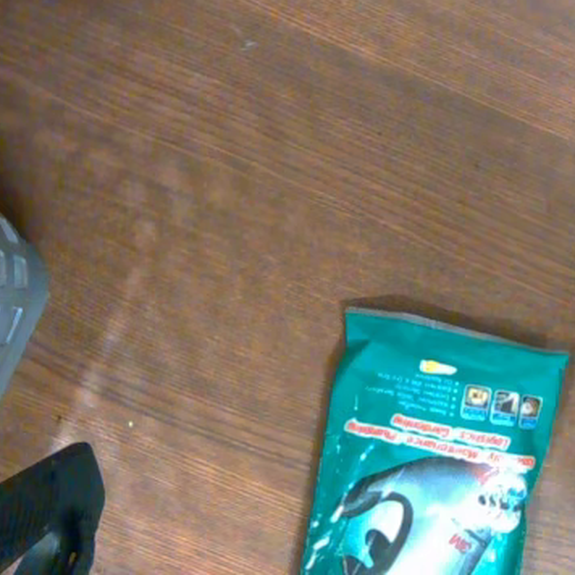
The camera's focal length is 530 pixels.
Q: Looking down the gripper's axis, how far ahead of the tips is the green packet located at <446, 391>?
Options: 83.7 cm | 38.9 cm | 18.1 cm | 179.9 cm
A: 18.1 cm
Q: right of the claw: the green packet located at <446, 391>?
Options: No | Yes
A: Yes
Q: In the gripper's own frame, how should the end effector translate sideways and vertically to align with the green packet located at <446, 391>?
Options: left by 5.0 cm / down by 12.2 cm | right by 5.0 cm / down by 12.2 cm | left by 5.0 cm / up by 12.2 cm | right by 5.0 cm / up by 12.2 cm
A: right by 5.0 cm / down by 12.2 cm
